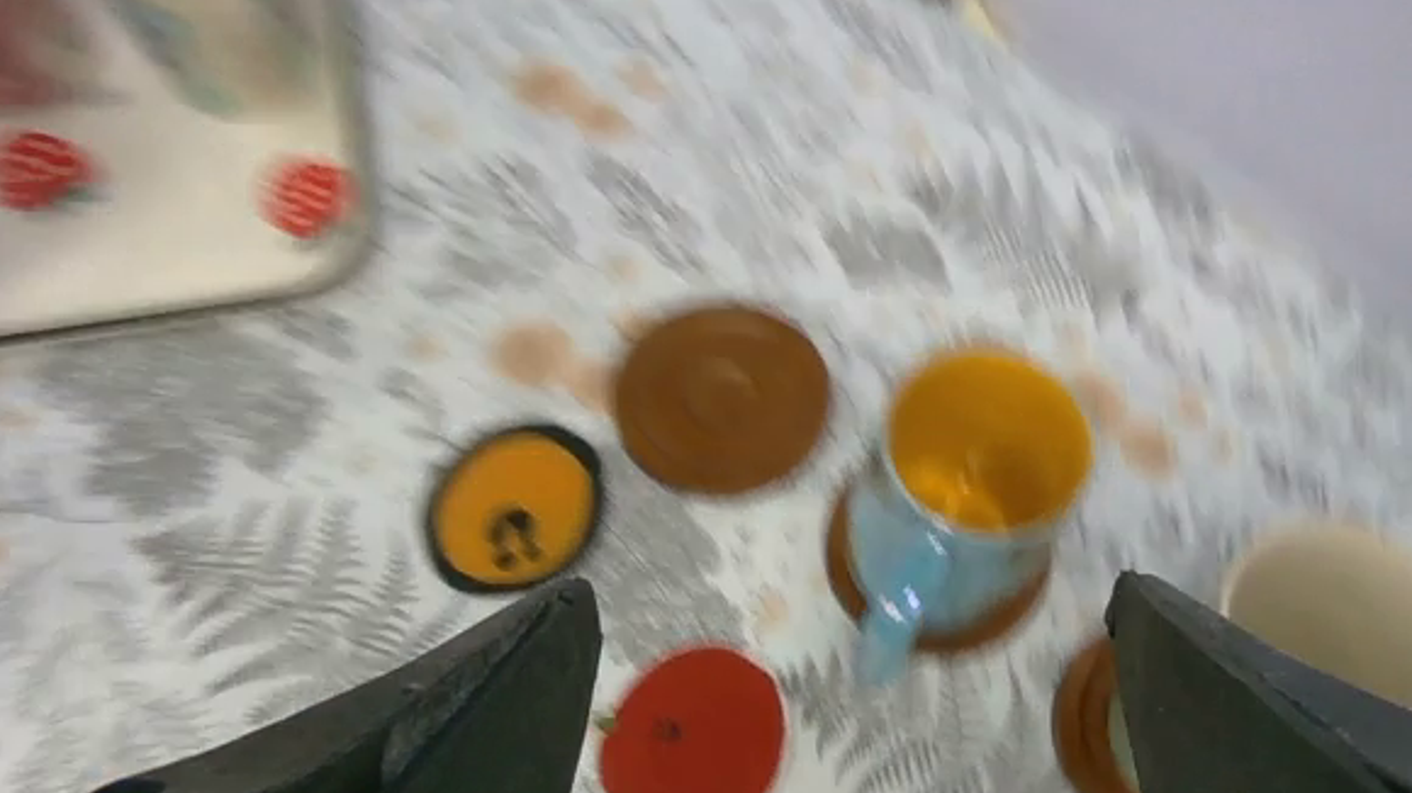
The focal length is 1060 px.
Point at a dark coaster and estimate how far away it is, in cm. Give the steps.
Position in the image: (721, 400)
Opposite edges: (614, 398), (828, 398)
Size in the image = 828 - 614 = 214 px
Physical size ≈ 10.5 cm
Depth = focal length × physical size / size in the image = 1060 × 10.5 / 214 = 52.0 cm
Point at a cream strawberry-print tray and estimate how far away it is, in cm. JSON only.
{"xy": [105, 210], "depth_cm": 52.6}
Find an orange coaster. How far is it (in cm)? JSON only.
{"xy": [1086, 687], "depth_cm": 48.3}
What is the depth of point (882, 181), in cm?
60.7
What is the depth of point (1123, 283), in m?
0.60
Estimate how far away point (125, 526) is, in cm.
46.0
